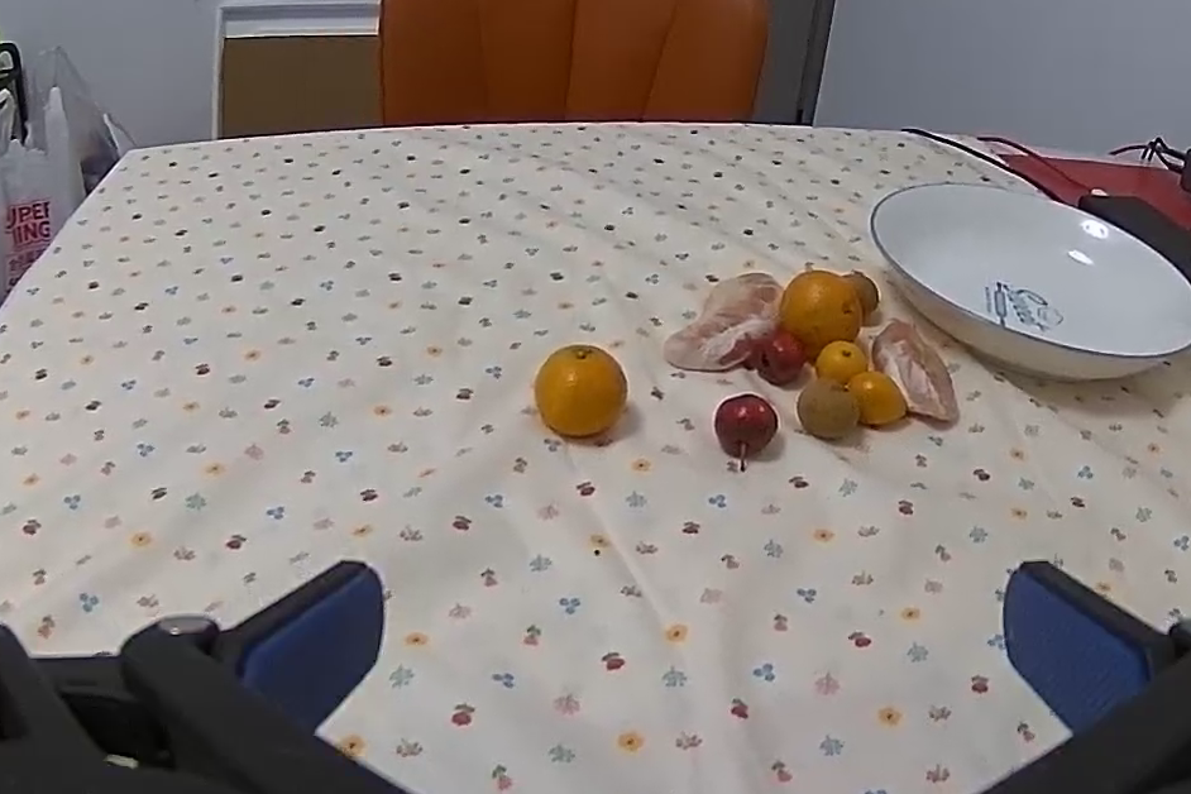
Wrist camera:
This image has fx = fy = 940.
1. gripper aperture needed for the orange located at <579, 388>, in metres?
0.039
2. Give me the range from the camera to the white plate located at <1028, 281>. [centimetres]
57.3
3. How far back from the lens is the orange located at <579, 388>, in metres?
0.388
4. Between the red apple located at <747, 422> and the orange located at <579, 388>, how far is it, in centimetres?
7.2
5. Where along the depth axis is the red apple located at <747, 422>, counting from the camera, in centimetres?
39.6
